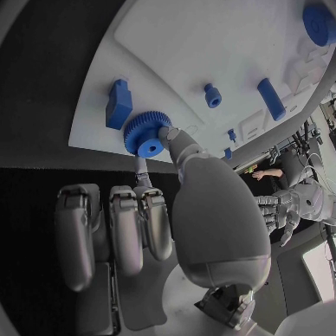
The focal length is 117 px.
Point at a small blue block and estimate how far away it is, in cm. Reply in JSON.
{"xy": [117, 102], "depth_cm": 6.1}
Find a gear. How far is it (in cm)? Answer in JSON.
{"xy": [148, 133], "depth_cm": 12.4}
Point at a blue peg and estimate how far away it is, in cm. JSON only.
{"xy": [213, 96], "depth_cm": 8.1}
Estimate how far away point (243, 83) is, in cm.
9.0
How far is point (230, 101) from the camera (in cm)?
11.2
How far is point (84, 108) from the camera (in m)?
0.075
